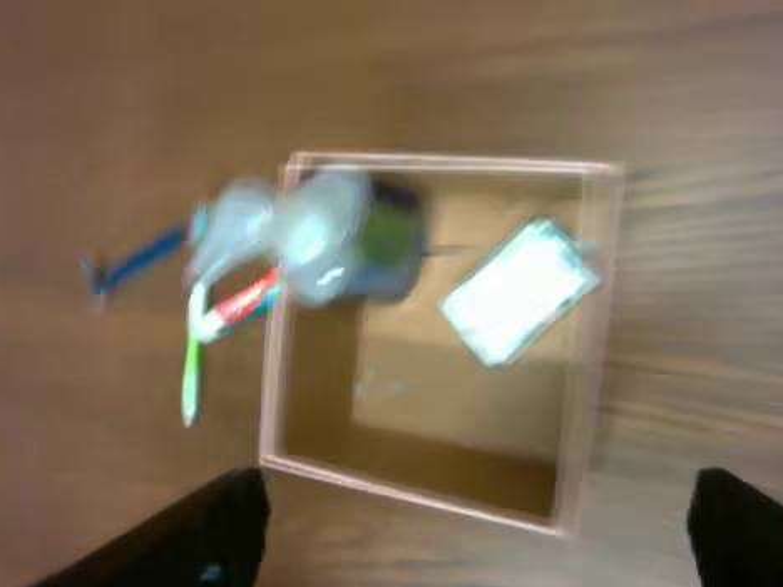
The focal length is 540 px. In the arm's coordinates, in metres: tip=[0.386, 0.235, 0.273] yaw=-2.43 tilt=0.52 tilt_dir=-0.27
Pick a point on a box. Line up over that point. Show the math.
Box: at (402, 423)
Spot straight below the gripper: (599, 350)
Error right in the picture ≈ -0.145 m
Error up in the picture ≈ -0.061 m
Picture right, in the arm's axes = (cos(yaw), sin(yaw)) = (cos(-2.43), sin(-2.43)) = (-0.757, -0.653)
Picture up, in the arm's axes = (-sin(yaw), cos(yaw)) = (0.653, -0.757)
Move = error right × picture right + error up × picture up = -0.145 × (-0.757, -0.653) + (-0.061) × (0.653, -0.757) = (0.070, 0.141) m
Target = tip + move = (0.386, 0.235) + (0.070, 0.141) = (0.456, 0.376) m
Length of the move = √(0.070² + 0.141²) = 0.157 m
Lined up before the move (within 0.02 m)? 0.157 ≥ 0.02, so no
